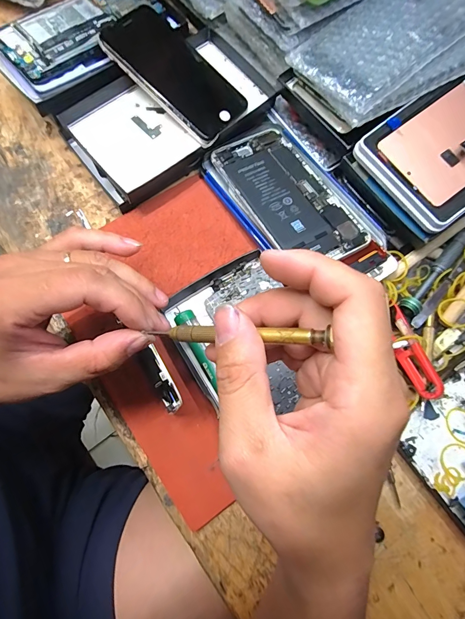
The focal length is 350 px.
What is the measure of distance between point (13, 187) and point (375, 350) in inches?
13.89

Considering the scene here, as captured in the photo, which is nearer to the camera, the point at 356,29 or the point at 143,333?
the point at 143,333

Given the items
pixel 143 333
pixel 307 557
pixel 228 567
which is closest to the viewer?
pixel 307 557

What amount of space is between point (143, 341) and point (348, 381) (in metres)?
0.120

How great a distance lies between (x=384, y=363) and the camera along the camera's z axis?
0.126 metres

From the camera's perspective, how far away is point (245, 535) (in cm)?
26.3

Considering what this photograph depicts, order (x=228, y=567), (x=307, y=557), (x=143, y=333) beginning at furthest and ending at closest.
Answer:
(x=228, y=567) > (x=143, y=333) > (x=307, y=557)

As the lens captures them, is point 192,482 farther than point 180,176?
No

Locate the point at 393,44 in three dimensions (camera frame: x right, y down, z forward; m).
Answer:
(0.129, -0.213, 0.281)

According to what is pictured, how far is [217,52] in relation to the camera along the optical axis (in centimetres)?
35.5

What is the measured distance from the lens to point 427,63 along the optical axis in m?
0.280

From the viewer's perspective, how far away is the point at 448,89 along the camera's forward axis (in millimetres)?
294

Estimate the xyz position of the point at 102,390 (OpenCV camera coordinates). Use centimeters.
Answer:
(-10.5, 6.6, 28.3)

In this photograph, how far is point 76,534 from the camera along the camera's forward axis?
0.366m

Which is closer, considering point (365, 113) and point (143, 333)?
point (143, 333)

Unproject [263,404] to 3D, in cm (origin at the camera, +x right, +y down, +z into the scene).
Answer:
(1.3, 4.0, 14.6)

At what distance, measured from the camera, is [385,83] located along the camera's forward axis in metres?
0.272

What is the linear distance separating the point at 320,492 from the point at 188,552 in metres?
0.264

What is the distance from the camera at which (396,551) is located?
263mm

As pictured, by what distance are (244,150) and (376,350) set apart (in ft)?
0.898

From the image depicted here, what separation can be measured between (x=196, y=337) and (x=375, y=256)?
0.610 feet

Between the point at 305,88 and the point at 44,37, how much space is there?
0.241 meters

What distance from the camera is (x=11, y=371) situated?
19.1cm
